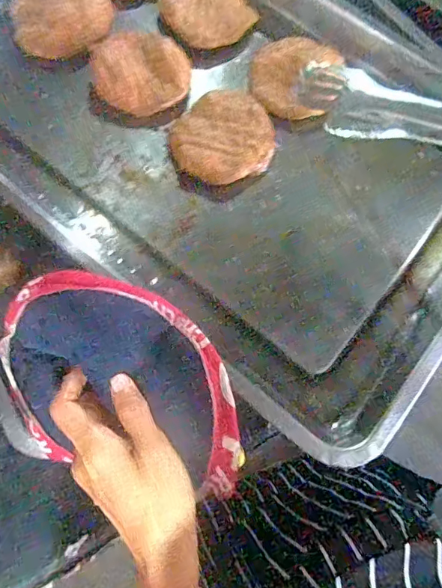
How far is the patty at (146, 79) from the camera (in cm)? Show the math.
Endpoints: (90, 72), (191, 72)
Actual size ≈ 10.6 cm
Size in the image = 191 - 90 = 101 px
Focal length ≈ 470 px
Depth = focal length * actual size / size in the image = 470 * 10.6 / 101 = 49.3 cm
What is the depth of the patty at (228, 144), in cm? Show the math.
Endpoints: (167, 138), (275, 138)
Actual size ≈ 10.9 cm
Size in the image = 275 - 167 = 108 px
Depth = focal length * actual size / size in the image = 470 * 10.9 / 108 = 47.4 cm
